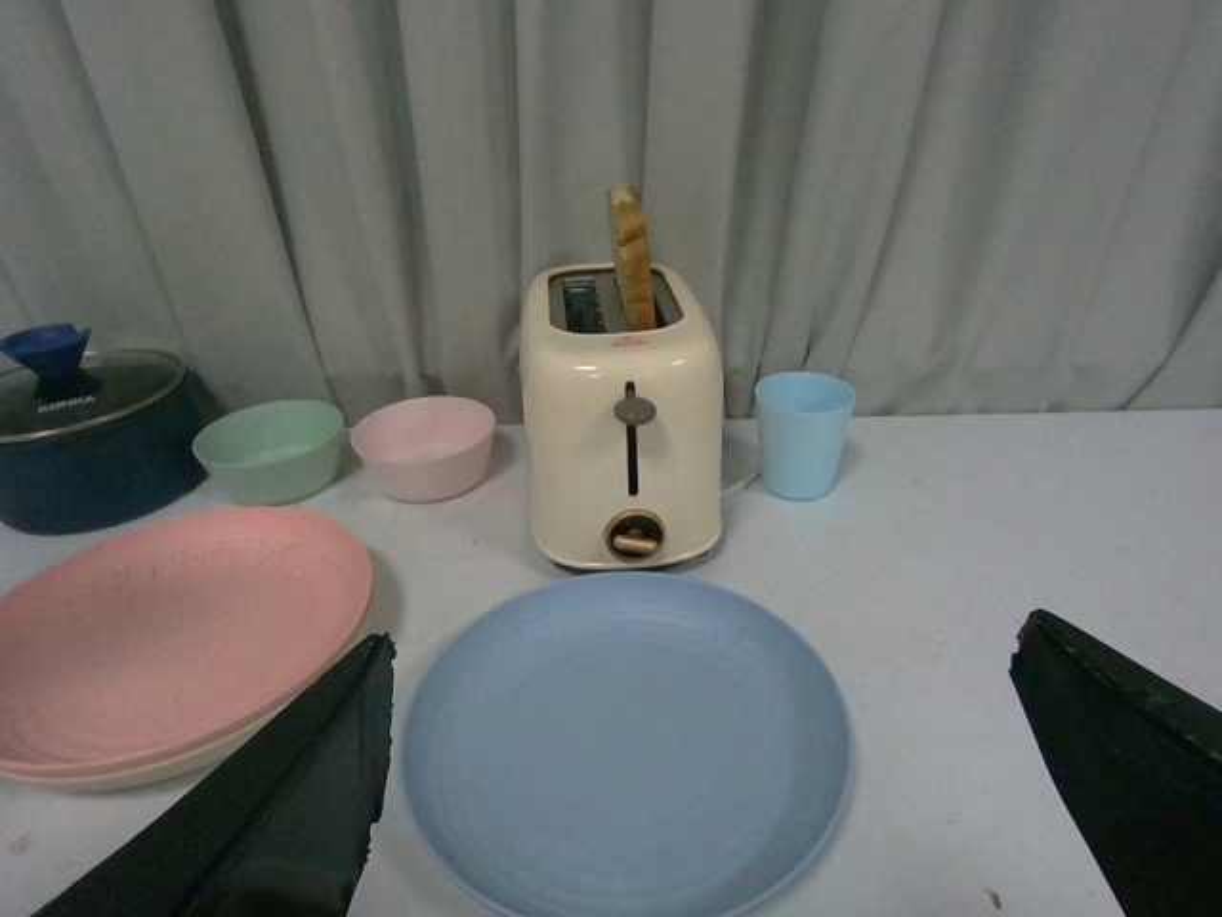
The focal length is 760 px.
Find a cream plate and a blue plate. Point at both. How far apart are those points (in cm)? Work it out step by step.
Cream plate: at (96, 774), depth ≈ 35.6 cm
Blue plate: at (629, 742), depth ≈ 39.3 cm
Offset across the image ≈ 25.2 cm
Depth offset = 39.3 − 35.6 = 3.7 cm
Distance = √(offset across the image² + depth offset²) = √(25.2² + 3.7²) = 25.5 cm
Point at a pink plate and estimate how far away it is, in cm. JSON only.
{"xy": [174, 633], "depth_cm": 47.2}
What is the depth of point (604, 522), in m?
0.489
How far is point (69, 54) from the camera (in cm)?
53.4
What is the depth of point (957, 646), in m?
0.459
